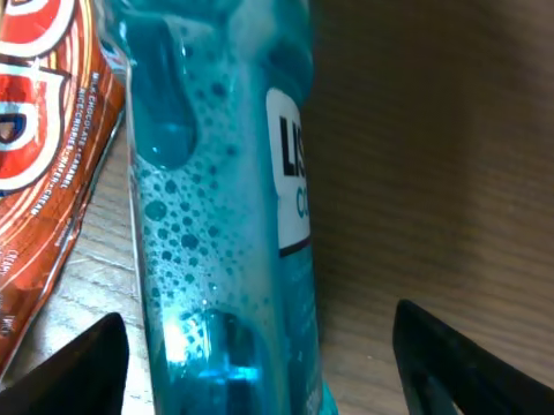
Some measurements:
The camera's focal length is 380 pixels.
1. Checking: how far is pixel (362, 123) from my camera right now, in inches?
4.9 in
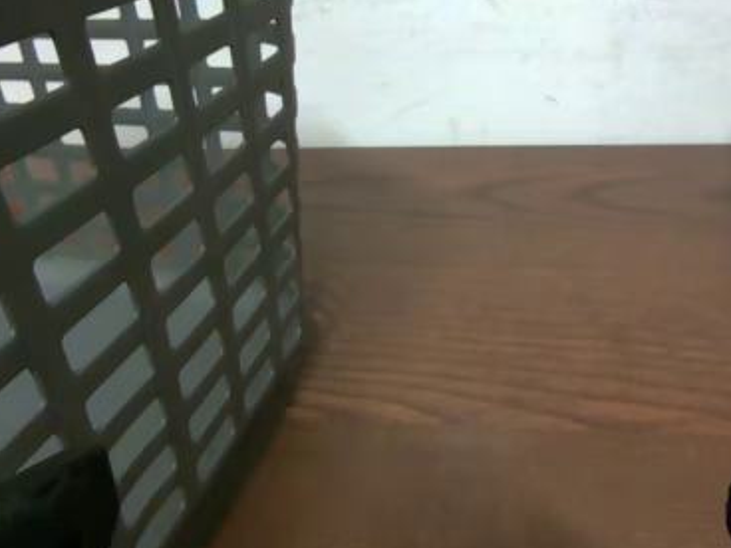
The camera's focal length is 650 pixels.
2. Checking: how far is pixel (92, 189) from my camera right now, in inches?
6.5 in
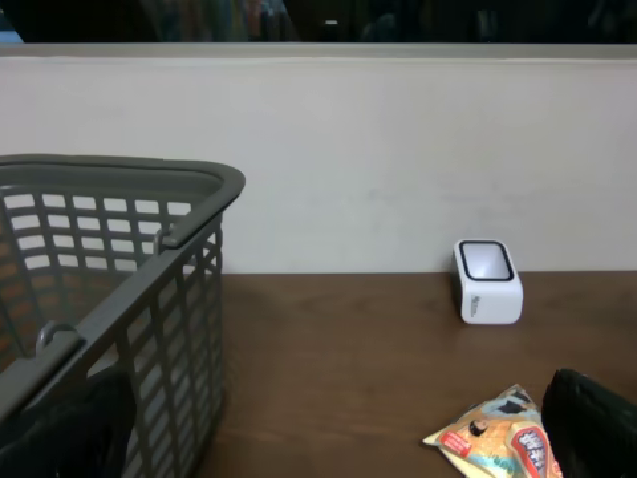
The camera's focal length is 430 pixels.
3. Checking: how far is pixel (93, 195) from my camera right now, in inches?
17.2 in
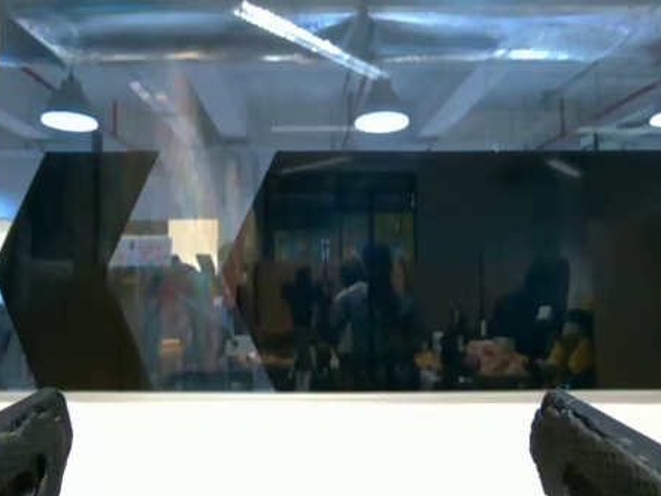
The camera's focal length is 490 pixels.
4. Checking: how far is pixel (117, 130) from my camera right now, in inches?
32.5 in
